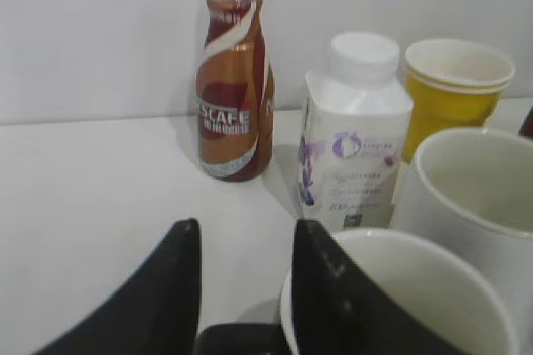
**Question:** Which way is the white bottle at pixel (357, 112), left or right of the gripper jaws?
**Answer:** right

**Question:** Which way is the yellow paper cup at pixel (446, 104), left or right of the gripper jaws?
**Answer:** right

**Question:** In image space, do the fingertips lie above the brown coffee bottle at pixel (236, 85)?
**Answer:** no

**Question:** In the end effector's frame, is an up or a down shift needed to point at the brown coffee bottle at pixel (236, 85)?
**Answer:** down

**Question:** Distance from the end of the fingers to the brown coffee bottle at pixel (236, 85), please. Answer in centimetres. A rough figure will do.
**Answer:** roughly 22 cm

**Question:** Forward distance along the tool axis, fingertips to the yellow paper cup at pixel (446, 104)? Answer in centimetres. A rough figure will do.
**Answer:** roughly 22 cm

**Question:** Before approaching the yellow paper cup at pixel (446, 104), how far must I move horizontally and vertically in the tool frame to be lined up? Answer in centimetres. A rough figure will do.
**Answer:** right by 14 cm, down by 4 cm

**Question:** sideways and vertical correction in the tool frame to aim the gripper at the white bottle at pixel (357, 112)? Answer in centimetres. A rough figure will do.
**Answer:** right by 6 cm, down by 2 cm

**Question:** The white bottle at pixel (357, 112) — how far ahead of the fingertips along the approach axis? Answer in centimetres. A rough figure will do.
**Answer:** roughly 16 cm

